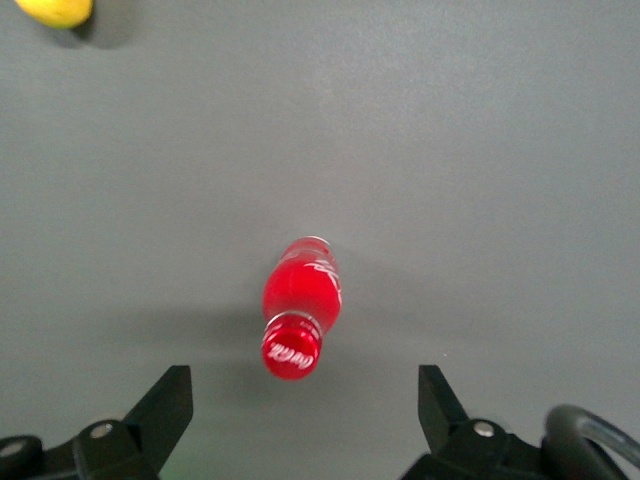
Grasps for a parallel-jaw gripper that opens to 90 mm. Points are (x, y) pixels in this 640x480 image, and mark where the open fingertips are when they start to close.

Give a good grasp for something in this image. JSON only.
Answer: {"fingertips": [[245, 321], [342, 336]]}

